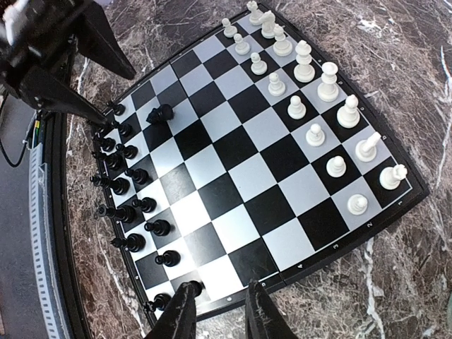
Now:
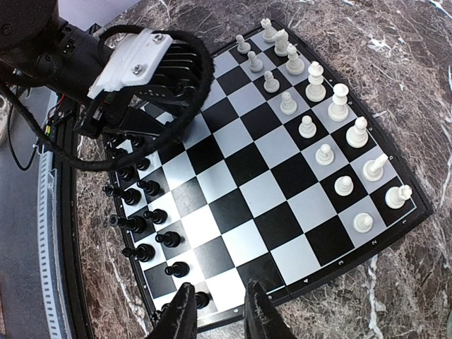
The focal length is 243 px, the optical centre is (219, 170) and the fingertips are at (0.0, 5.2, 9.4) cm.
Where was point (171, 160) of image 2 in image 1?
[158, 147]
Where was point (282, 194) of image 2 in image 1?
[272, 177]
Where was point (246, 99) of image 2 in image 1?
[233, 82]
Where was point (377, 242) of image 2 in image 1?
[373, 225]
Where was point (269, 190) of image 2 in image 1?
[259, 173]
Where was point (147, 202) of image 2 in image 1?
[136, 191]
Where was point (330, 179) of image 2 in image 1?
[322, 160]
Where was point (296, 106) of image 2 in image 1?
[285, 87]
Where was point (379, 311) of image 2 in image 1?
[377, 296]
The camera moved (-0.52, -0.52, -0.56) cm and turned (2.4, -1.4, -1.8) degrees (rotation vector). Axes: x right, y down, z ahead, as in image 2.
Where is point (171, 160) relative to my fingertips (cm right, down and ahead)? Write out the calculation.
Same point in image 1: (158, 147)
Lens distortion: small
Corrected for the turn = (158, 147) rotated by (-2.4, 1.4, 1.8) degrees = (165, 156)
Shift in x = 165 - 171 = -6 px, too small to triangulate
Estimated depth ≈ 25.3 cm
Right of the camera = (x - centre x) × depth / focal length = (171 - 219) × 25.3 / 243 = -5.0 cm
Down from the camera = (y - centre y) × depth / focal length = (160 - 170) × 25.3 / 243 = -1.0 cm
From the fingertips = (right, down, depth) - fingertips = (-5.0, -1.0, 25.3) - (0.0, 5.2, 9.4) = (-5.0, -6.2, 15.9) cm
Would the fingertips close on that exact spot? no
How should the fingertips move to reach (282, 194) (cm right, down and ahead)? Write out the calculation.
Same point in image 1: (272, 177)
Lens distortion: small
Corrected for the turn = (272, 177) rotated by (-2.4, 1.4, 1.8) degrees = (278, 189)
Shift in y = 189 - 194 = -5 px, too small to triangulate
Estimated depth ≈ 20.0 cm
Right of the camera ≈ 5.3 cm
Down from the camera ≈ 2.1 cm
From the fingertips = (right, down, depth) - fingertips = (5.3, 2.1, 20.0) - (0.0, 5.2, 9.4) = (5.3, -3.1, 10.6) cm
Would the fingertips close on that exact spot? no
